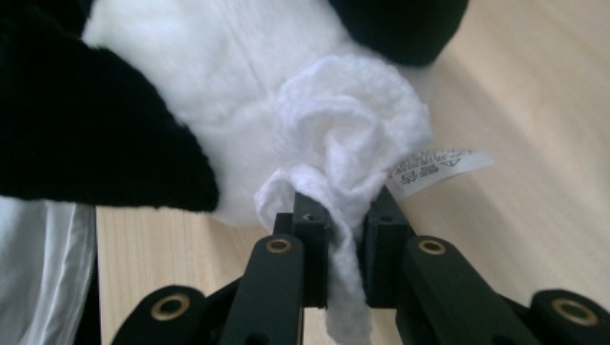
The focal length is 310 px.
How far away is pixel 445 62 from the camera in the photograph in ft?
0.578

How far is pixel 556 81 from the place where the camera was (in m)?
0.156

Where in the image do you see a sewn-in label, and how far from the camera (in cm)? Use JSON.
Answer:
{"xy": [439, 168], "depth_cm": 15.1}

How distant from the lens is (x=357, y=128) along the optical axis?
85 millimetres

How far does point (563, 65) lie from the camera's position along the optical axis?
6.25 inches

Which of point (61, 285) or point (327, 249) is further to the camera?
point (61, 285)

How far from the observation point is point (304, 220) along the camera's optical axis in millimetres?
77

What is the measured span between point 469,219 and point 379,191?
0.074 meters

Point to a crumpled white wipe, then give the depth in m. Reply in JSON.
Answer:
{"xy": [348, 135], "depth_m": 0.086}

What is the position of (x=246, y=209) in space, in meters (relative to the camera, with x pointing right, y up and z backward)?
(-0.019, -0.012, -0.105)

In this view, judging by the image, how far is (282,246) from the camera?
0.073 meters

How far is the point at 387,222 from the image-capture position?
0.246 feet

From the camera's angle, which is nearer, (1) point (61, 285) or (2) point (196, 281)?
(2) point (196, 281)

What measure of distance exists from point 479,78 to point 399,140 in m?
0.113

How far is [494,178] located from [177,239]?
161mm

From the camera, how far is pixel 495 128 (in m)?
0.153

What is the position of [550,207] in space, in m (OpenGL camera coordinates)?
(0.105, -0.015, -0.133)

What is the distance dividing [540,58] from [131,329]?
209 millimetres

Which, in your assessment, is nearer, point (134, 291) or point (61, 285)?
point (134, 291)
